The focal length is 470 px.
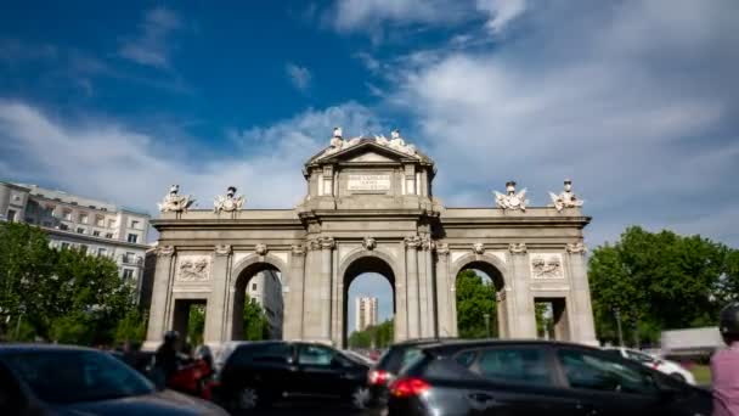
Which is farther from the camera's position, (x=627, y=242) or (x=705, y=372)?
(x=627, y=242)

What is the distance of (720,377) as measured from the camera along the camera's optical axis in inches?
186

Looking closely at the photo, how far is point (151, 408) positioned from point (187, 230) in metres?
30.3

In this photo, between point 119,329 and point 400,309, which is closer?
point 400,309

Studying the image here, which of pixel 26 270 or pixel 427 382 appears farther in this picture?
pixel 26 270

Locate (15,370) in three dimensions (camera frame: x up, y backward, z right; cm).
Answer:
(-183, -532, -400)

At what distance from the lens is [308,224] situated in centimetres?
3203

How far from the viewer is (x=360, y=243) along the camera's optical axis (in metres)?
31.2

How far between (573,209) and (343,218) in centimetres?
1633

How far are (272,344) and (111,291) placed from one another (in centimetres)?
5089

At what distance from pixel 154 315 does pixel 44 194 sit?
62.8 meters

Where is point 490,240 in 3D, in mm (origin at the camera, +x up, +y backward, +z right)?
(-2245, -32875, 8428)

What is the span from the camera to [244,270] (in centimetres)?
3331

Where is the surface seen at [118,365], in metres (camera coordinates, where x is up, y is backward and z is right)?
(-2.24, -6.71, -3.57)

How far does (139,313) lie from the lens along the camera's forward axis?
204ft

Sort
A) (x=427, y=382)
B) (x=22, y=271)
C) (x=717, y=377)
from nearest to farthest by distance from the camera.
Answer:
(x=717, y=377), (x=427, y=382), (x=22, y=271)

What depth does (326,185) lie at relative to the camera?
107ft

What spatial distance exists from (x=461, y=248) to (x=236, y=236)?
52.1ft

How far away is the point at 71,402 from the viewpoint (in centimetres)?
527

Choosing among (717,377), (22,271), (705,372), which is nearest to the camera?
(717,377)

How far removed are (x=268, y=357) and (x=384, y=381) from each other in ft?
18.3

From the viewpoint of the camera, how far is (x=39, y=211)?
249 ft

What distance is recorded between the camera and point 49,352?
6.12 m
